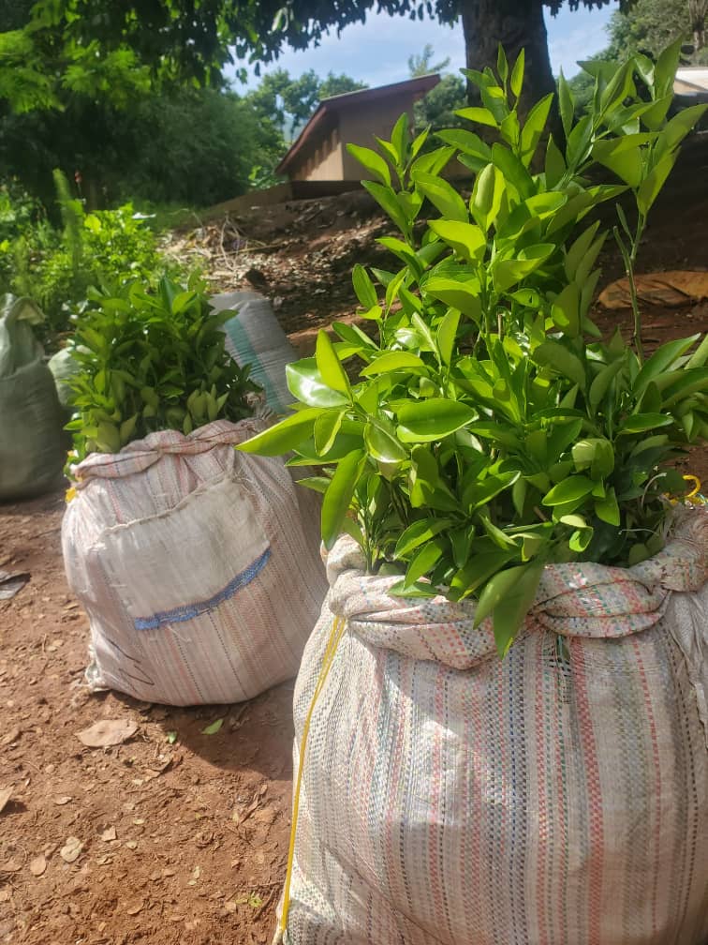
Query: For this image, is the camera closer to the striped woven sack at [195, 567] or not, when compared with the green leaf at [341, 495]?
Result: No.
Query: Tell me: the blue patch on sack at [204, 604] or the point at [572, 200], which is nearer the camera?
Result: point at [572, 200]
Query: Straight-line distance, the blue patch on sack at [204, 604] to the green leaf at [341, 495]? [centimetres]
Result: 73.0
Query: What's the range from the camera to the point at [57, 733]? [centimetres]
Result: 197.1
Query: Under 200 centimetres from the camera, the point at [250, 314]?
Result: No.
